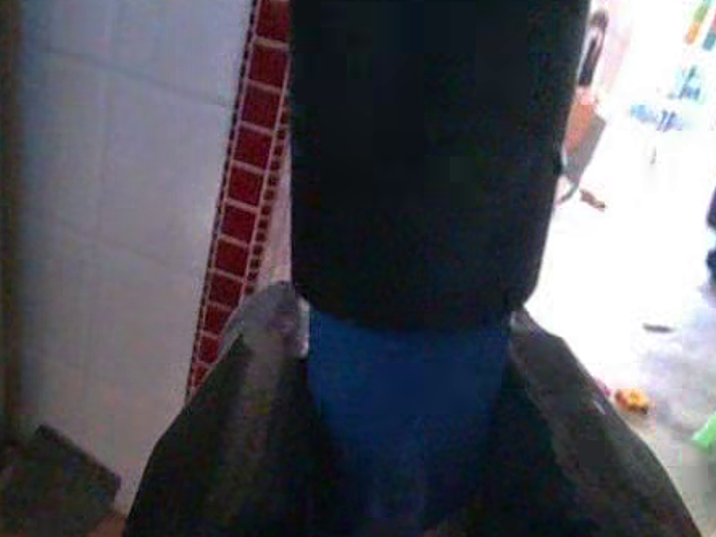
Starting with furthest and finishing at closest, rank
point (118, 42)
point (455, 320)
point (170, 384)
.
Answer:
point (170, 384) > point (118, 42) > point (455, 320)

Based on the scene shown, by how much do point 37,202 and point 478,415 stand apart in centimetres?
96.1

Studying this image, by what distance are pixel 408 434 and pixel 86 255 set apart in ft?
3.042

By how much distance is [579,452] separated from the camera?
2.45 inches

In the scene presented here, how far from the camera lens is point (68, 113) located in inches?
33.26

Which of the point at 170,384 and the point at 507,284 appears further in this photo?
the point at 170,384

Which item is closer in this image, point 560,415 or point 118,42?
point 560,415

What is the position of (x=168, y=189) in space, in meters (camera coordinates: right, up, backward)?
(-0.244, 0.102, -0.831)

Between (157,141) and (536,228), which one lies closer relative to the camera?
(536,228)

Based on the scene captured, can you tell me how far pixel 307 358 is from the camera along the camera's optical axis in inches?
2.81

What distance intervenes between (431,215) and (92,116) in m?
0.875

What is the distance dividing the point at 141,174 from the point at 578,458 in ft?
2.773

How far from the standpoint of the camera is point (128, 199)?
0.856 metres

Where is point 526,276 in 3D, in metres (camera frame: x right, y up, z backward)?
(0.016, -0.001, -0.064)

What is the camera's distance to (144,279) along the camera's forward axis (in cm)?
88.7

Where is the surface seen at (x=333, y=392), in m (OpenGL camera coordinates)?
(-0.003, -0.013, -0.067)

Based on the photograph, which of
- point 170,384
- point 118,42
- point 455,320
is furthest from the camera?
point 170,384

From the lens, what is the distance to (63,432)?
1.029m

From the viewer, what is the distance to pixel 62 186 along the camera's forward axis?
0.883 metres

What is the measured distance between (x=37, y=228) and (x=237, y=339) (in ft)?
3.135

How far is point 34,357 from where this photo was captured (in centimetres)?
99.3

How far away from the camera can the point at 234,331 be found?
0.251 ft

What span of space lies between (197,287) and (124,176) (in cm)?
17.5
